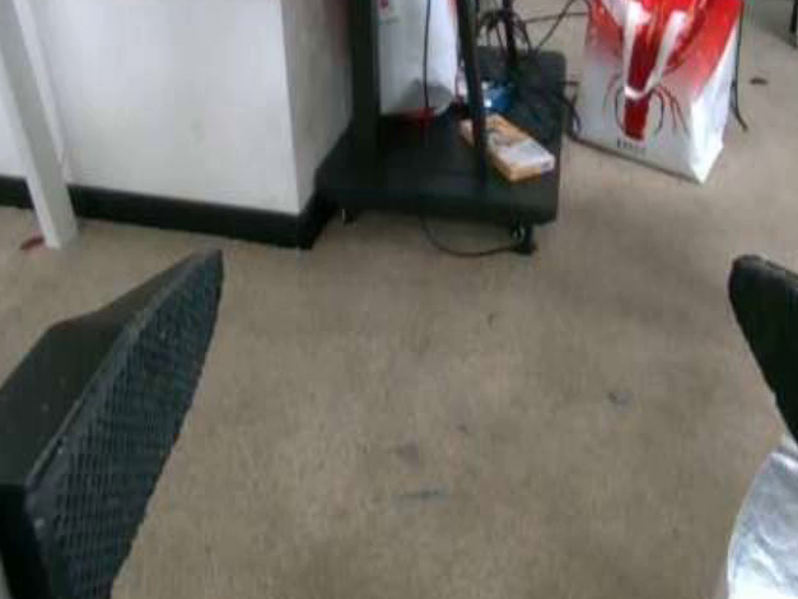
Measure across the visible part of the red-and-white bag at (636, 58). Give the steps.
True size ≈ 28.0 cm
Opposite edges: (585, 51), (731, 72)
Apparent size = √((731 - 585)² + (72 - 51)²) = 148 px
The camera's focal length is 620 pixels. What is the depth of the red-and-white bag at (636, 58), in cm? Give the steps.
Depth = focal length · true size / apparent size = 620 · 28.0 / 148 = 117.3 cm
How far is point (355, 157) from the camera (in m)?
1.13
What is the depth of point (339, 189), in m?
1.07
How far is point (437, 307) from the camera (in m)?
0.94
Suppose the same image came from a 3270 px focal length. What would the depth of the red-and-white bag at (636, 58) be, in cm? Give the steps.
Depth = focal length · true size / apparent size = 3270 · 28.0 / 148 = 618.6 cm
